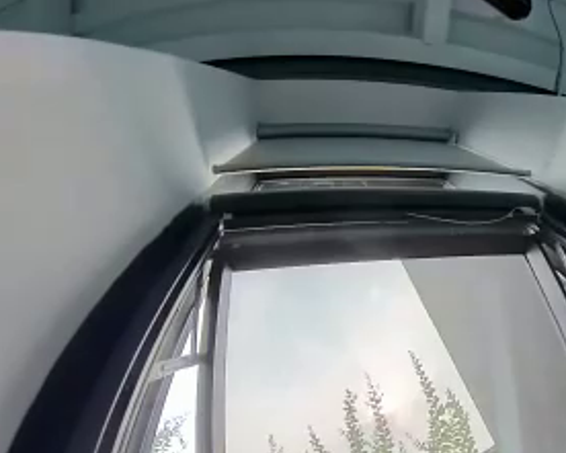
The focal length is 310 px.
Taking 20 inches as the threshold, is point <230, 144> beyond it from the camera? Yes
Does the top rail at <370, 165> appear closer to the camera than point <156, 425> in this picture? No
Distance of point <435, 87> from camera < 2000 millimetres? Yes
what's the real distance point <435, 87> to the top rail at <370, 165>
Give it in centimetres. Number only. 72.1
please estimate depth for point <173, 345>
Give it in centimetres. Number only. 41.1
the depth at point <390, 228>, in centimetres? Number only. 57.1
